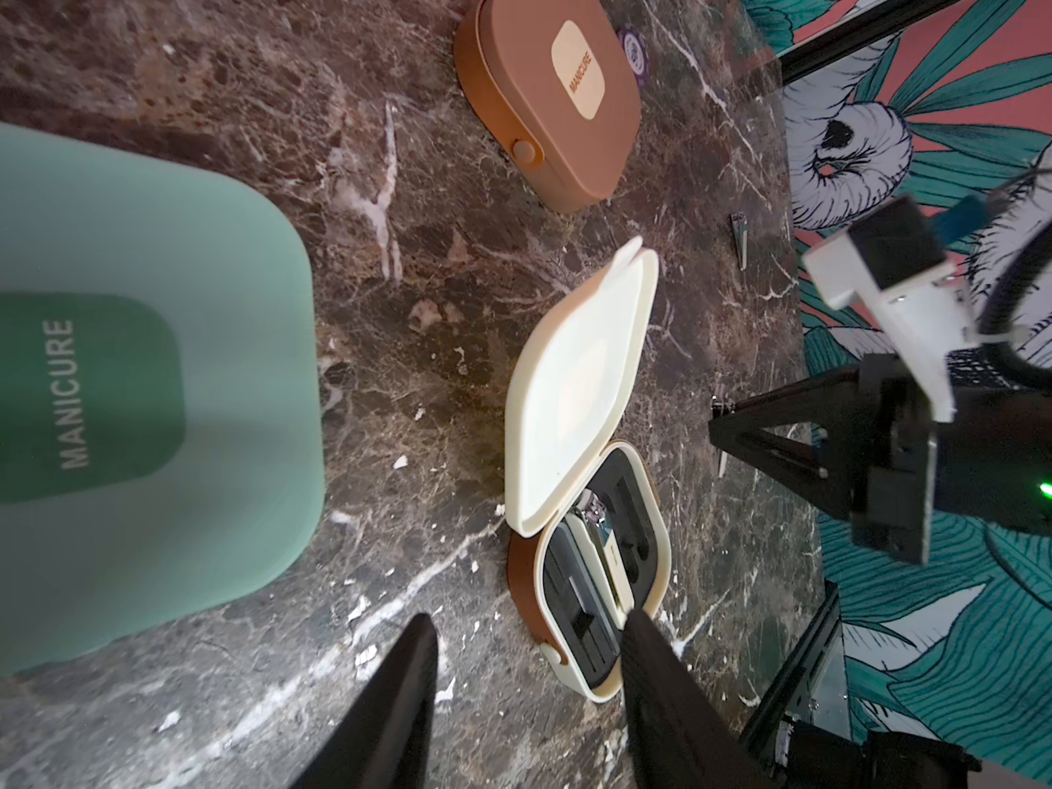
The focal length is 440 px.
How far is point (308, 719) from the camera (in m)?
0.149
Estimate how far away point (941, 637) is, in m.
0.585
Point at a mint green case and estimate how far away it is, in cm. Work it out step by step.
Location: (110, 342)
Endpoints: (115, 151), (115, 637)
Apparent span = 637 − 151 = 486 px
Real span ≈ 10.4 cm
Distance = focal length × real span / apparent span = 440 × 10.4 / 486 = 9.4 cm
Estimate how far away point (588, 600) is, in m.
0.235
